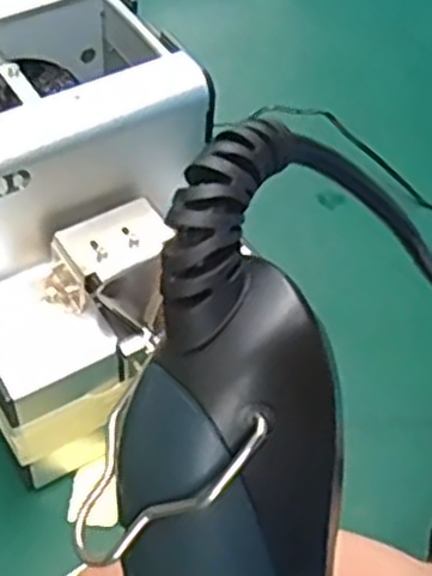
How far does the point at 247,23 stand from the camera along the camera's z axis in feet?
2.073

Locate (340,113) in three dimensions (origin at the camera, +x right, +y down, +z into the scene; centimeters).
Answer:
(8.0, -11.3, 55.0)

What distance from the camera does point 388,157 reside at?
1.725 feet

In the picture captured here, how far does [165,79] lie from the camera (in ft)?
1.130

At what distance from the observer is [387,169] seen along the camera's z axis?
20.00 inches

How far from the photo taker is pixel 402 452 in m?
0.404

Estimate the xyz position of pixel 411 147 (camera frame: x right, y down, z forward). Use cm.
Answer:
(12.2, -8.8, 53.9)

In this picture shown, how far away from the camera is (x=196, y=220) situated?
13.7 centimetres

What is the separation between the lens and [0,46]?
14.91 inches

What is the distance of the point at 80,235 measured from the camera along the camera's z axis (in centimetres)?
34.2

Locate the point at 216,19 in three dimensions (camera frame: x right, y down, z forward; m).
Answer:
(0.000, -0.200, 0.630)

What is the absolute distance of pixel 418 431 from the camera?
1.362 ft
